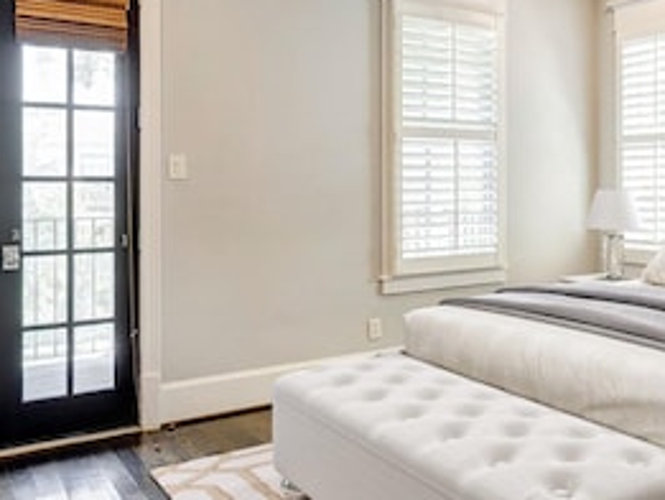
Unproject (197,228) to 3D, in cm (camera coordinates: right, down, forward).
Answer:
(-65, -12, 428)

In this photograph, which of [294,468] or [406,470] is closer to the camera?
[406,470]

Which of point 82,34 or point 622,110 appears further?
point 622,110

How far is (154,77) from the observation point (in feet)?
13.5

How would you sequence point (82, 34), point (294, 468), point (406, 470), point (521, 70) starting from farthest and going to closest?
1. point (521, 70)
2. point (82, 34)
3. point (294, 468)
4. point (406, 470)

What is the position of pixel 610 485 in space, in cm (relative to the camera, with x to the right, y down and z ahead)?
(67, 57, 184)

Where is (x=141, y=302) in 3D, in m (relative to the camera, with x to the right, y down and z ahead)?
(-0.88, 0.24, 4.19)

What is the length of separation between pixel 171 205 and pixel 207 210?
18cm

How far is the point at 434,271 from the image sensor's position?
490 centimetres

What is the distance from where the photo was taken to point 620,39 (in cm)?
519

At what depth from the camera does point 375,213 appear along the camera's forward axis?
4.75 m

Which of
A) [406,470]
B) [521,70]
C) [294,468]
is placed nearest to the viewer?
[406,470]

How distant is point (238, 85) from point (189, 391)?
1.59 meters

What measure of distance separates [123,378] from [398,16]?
2.47 m

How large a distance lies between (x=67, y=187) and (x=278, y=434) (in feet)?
5.54

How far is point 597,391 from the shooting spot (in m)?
2.45

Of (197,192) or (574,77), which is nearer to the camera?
(197,192)

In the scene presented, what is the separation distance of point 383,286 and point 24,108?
2.06 m

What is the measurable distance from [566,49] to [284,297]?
8.71ft

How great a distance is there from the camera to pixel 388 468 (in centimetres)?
234

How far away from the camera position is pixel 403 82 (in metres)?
4.71

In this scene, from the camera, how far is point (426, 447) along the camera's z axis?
7.31 ft

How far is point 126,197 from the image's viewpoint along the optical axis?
416cm
